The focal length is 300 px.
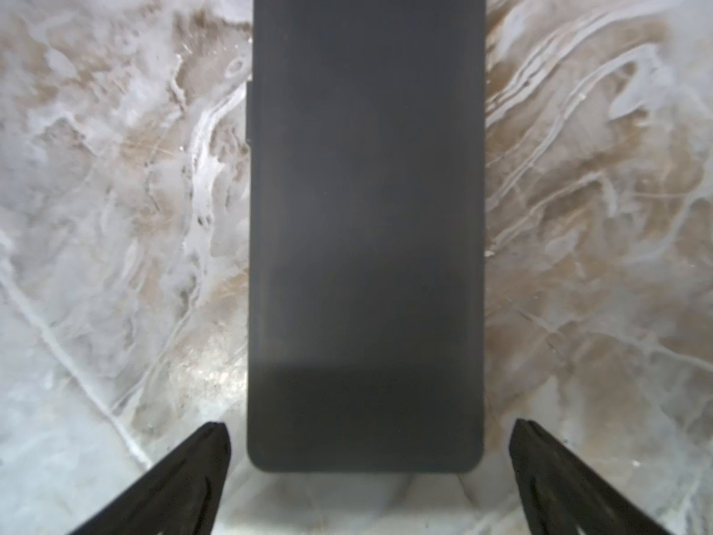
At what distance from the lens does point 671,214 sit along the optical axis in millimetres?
106

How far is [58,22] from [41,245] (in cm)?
7.7

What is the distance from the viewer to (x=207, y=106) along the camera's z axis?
0.114 meters

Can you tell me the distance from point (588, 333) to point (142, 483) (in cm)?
14.2

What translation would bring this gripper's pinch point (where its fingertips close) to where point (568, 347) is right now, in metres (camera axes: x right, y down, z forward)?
(0.073, -0.023, 0.012)

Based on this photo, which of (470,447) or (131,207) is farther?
(131,207)

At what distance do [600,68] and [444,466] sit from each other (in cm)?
14.3

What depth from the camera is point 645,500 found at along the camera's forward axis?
106 millimetres

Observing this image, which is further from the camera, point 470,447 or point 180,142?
point 180,142

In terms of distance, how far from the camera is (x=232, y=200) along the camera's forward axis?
0.372 ft

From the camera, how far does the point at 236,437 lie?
113 millimetres

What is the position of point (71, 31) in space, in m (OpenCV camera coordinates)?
(-0.105, -0.082, 0.117)

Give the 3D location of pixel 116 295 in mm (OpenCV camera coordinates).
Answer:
(-88, 10, 115)

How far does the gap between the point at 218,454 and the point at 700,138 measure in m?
0.198

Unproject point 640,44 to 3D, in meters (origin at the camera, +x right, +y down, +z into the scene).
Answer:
(0.107, -0.078, 0.107)

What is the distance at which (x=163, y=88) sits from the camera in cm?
11.5

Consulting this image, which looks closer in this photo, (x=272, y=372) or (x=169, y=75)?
(x=272, y=372)

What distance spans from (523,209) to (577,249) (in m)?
0.024

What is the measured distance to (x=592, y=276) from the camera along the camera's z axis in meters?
0.107

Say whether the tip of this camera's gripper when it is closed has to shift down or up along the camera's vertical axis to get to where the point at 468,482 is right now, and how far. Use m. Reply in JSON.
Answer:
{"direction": "down", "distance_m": 0.023}

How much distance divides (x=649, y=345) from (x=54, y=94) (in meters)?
0.237

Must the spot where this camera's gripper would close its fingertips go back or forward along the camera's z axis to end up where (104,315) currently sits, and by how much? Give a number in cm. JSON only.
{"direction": "forward", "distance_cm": 2.0}

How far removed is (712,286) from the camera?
0.345 ft

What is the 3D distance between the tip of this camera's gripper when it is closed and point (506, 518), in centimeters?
6.3

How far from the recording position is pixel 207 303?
0.114 meters
